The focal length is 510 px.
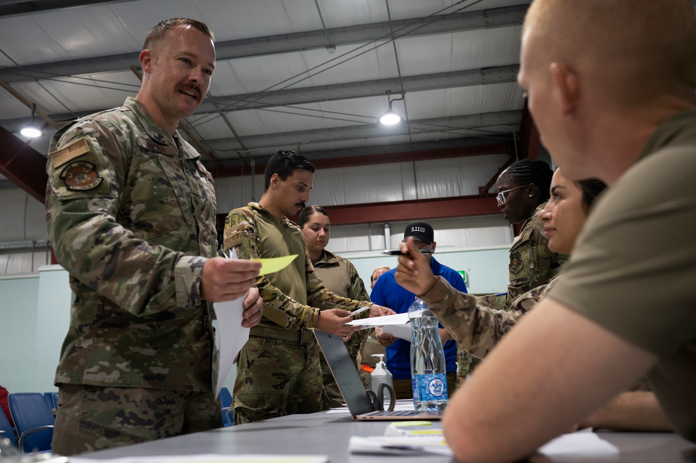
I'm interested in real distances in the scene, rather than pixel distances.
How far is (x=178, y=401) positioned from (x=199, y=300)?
328 millimetres

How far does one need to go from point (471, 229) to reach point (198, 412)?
7823 millimetres

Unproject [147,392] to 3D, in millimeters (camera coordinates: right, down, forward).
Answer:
(-492, 395, 1257)

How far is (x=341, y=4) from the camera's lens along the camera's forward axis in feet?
17.9

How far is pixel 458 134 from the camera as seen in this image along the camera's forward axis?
8875 millimetres

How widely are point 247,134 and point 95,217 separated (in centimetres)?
761

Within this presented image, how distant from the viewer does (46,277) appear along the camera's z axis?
304 inches

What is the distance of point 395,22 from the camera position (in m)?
5.80

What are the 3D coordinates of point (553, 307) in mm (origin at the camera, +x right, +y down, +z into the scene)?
(219, 81, 545)

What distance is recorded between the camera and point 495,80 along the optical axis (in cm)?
680

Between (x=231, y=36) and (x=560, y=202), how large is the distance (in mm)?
5231

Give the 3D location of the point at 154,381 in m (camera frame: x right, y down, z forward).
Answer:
(-0.48, 0.37, 1.27)

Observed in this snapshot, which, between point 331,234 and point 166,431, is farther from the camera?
point 331,234

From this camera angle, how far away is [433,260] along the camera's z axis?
11.1ft

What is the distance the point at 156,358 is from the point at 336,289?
8.11 ft

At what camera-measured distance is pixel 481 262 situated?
7.63 meters

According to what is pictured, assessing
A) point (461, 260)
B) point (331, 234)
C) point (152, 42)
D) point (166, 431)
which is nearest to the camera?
point (166, 431)

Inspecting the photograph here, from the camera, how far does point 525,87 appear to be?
2.43 ft

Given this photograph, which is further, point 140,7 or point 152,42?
point 140,7

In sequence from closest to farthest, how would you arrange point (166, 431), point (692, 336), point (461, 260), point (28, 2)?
point (692, 336) → point (166, 431) → point (28, 2) → point (461, 260)

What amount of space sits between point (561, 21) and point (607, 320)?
1.32ft

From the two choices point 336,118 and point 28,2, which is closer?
point 28,2

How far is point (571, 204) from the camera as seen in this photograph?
1.57 metres
